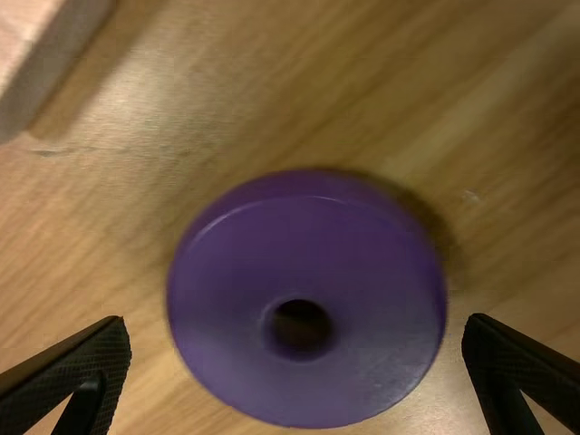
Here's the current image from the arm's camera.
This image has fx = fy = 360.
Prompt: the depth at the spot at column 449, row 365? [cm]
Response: 11.7

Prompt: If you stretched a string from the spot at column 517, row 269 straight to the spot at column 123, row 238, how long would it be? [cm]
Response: 12.0

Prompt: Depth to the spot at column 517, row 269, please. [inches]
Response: 4.1

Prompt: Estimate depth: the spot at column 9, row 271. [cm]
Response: 11.8

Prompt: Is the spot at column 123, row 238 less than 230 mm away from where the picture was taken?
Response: Yep.

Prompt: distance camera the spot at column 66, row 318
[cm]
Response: 12.3

